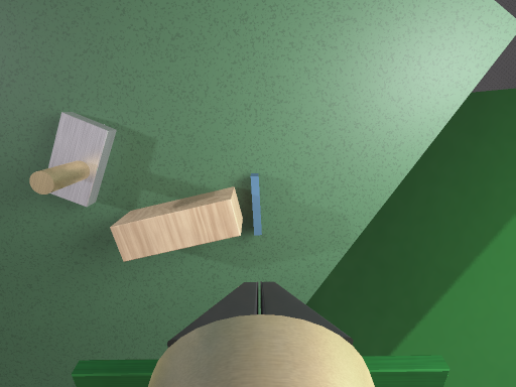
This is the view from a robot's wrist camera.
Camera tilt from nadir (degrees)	15
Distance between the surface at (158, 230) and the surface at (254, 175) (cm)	10.5
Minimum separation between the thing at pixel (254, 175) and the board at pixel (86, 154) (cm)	14.2
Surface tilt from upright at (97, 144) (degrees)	89
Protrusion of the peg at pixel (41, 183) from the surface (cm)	5.4
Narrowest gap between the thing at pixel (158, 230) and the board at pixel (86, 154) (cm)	3.7
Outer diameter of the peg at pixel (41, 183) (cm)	1.9
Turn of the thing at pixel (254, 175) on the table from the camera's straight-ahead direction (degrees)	1
